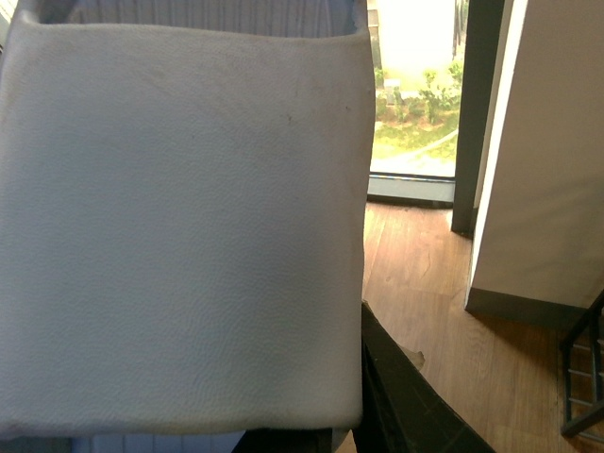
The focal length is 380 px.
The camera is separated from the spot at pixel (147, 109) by 63 mm.
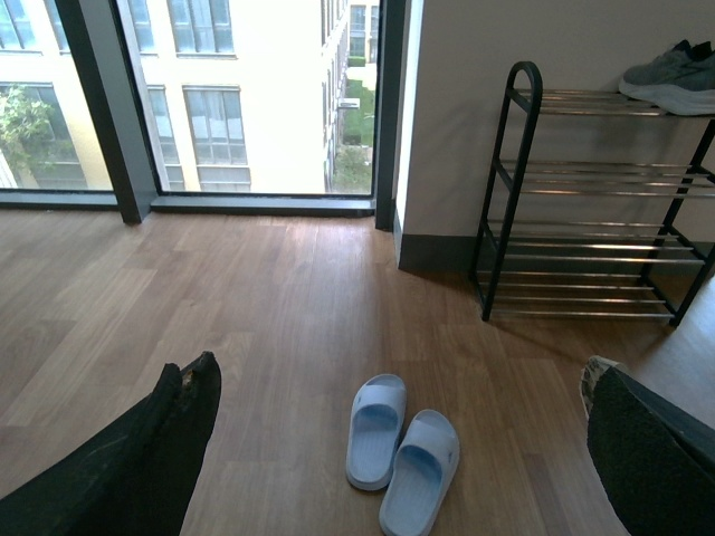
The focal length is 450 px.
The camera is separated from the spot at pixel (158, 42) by 1387 mm.
